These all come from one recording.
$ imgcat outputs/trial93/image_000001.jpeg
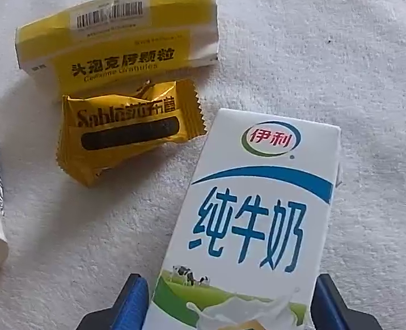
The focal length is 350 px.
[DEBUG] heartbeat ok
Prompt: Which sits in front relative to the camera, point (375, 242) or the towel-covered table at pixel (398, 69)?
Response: It looks like point (375, 242) is nearer.

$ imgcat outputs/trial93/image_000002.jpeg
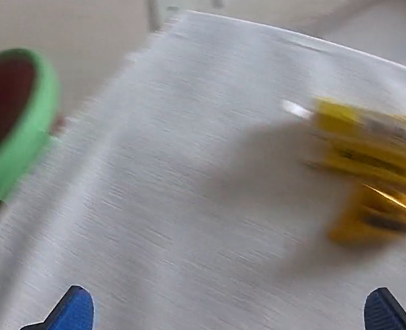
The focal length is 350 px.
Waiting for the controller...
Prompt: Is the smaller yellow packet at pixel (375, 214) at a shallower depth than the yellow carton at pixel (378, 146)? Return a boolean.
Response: true

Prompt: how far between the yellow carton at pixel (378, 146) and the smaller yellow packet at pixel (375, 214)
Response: My estimate is 6.1cm.

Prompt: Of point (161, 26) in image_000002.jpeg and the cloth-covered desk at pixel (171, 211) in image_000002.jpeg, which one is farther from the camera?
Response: It's point (161, 26) in image_000002.jpeg.

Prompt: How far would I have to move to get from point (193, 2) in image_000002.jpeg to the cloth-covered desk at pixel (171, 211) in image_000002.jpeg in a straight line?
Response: Straight line: 59.8cm.

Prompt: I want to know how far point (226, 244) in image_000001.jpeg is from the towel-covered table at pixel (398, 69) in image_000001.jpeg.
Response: They're about 15.6cm apart.

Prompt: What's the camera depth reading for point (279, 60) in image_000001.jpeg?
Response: It's 19.8cm away.

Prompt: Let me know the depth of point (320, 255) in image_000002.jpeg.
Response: Its depth is about 22.9cm.

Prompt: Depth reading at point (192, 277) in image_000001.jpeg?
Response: It's roughly 10.9cm from the lens.

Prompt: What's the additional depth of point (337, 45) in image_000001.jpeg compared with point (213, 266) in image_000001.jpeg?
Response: Around 8.8cm, I think.

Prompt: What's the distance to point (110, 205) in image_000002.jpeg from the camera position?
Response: Close to 26.8cm.

